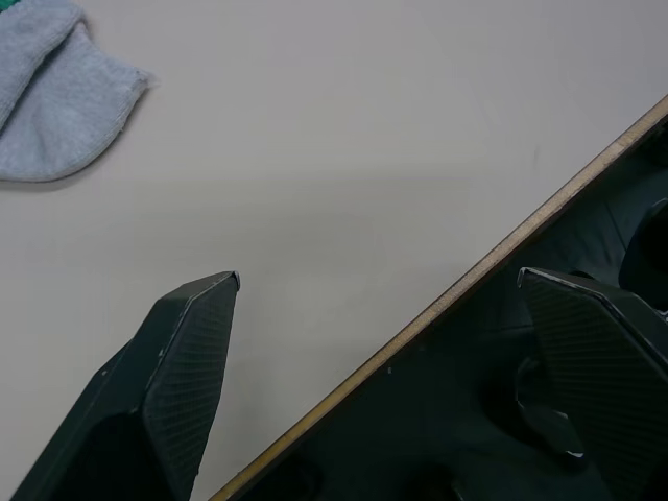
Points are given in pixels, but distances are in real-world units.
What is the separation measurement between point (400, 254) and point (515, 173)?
0.050 m

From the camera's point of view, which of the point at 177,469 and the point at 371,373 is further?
the point at 371,373

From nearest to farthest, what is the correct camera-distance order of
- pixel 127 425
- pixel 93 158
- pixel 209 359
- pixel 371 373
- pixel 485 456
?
pixel 127 425
pixel 209 359
pixel 371 373
pixel 93 158
pixel 485 456

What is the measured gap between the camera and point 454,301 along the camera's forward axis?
5.05 inches

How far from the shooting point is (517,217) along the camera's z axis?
0.135 m

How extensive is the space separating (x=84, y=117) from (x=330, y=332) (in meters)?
0.147

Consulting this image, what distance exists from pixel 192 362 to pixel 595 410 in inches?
2.78

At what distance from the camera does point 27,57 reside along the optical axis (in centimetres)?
17.5

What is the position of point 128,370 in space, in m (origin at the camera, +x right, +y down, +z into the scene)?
(-0.030, 0.018, 0.060)

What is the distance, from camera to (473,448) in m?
0.794

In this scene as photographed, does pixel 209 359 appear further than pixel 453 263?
No

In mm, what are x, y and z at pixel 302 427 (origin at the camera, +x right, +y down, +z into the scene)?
(-9, 52, 120)

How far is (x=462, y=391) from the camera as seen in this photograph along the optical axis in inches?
32.12

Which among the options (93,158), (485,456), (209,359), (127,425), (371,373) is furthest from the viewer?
(485,456)

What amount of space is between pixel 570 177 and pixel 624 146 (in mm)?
21

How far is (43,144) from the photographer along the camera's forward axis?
178 mm

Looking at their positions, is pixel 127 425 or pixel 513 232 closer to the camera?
pixel 127 425

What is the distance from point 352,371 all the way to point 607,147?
116 millimetres

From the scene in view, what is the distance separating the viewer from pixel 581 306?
0.250 ft

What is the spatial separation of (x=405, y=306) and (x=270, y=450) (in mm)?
58

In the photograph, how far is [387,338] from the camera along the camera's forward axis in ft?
0.411

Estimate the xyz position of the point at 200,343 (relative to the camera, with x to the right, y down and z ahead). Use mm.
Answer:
(-24, 17, 75)

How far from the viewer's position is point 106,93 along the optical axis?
18.4 centimetres
